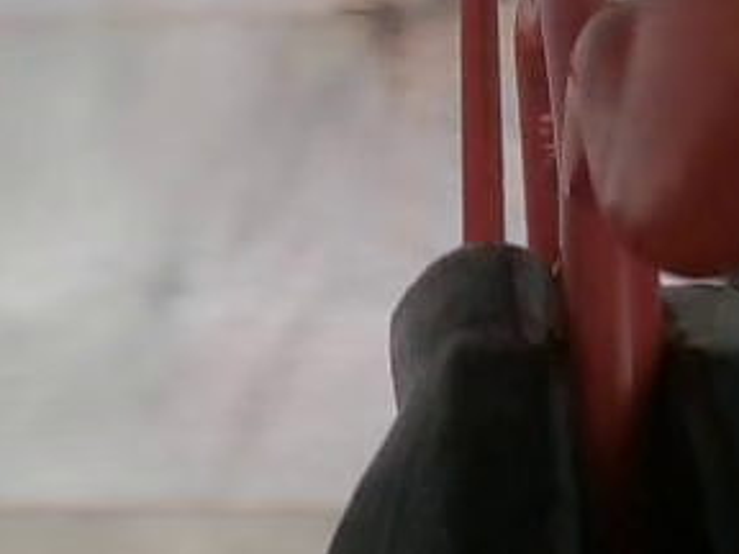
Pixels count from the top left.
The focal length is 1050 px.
Q: Say the depth of the spot at (x=332, y=216). Use m. Round it. Just the number.
A: 0.69
Q: Check whether the distance from the camera to the spot at (x=268, y=303) exceeds 1 meter.
A: No
Q: Which is closer: the spot at (x=542, y=3), the spot at (x=586, y=247)?
A: spot at (x=586, y=247)
Q: How far is it from the spot at (x=332, y=216) over to the spot at (x=268, y=303) in m? Round it. Just the number.
A: 0.08
Q: Can you tell me whether the spot at (x=578, y=391) or the spot at (x=211, y=34) is closer to the camera?
A: spot at (x=578, y=391)
Q: At what distance from the camera does the spot at (x=129, y=455) appear in m? Round it. Just the number.
A: 0.77
Q: Find the distance between the spot at (x=542, y=3) and the spot at (x=586, y=247). Use m. Round it. Just the number.
A: 0.03
